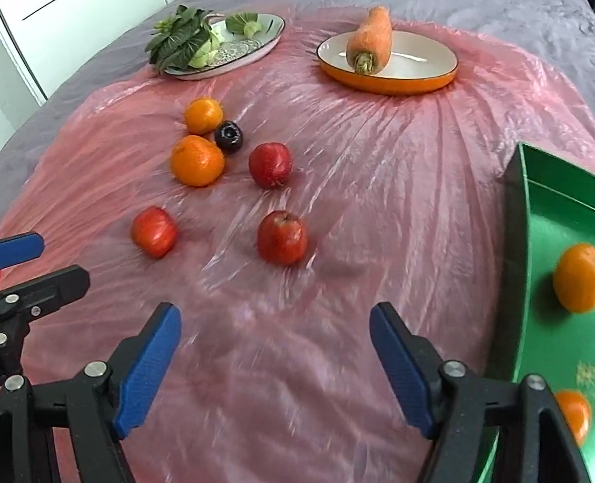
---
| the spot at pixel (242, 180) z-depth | 24.0 centimetres. |
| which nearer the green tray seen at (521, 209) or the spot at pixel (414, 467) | The spot at pixel (414, 467). |
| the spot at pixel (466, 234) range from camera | 17.6 centimetres. |
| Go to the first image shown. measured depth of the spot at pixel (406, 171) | 20.9 centimetres. |
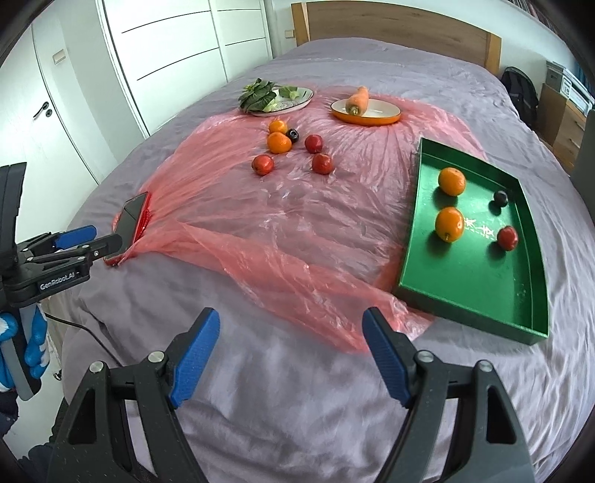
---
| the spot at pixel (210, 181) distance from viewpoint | 35.5 centimetres. |
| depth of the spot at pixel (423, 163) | 32.1 centimetres. |
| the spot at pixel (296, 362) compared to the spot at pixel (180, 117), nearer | The spot at pixel (296, 362). |
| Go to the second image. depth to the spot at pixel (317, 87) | 56.3 centimetres. |
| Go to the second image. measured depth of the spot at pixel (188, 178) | 37.4 centimetres. |
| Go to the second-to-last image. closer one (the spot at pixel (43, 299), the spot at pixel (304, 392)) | The spot at pixel (43, 299). |
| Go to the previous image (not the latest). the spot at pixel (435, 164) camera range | 20.8 centimetres. |
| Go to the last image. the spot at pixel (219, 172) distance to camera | 36.6 centimetres. |
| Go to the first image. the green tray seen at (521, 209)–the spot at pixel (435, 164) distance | 7.4 centimetres. |
